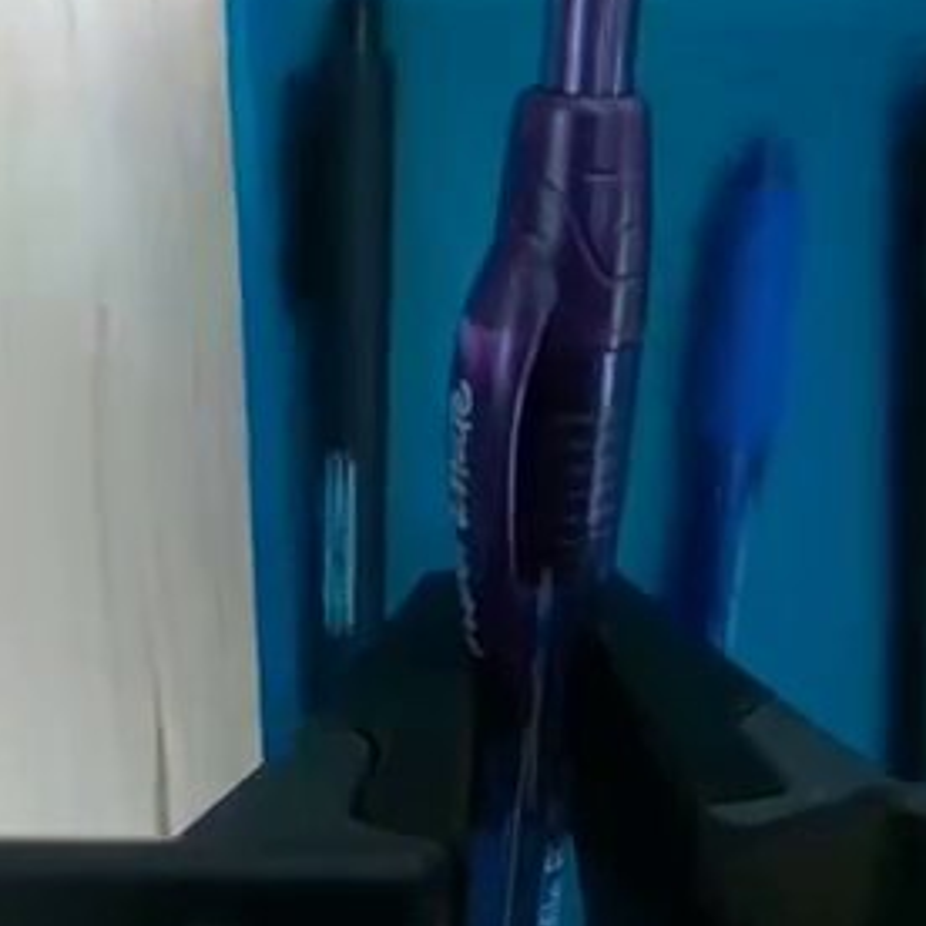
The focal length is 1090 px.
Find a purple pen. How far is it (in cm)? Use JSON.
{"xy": [545, 357], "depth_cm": 7.9}
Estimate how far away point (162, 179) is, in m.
0.138
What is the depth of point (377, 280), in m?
0.142
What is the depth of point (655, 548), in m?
0.151
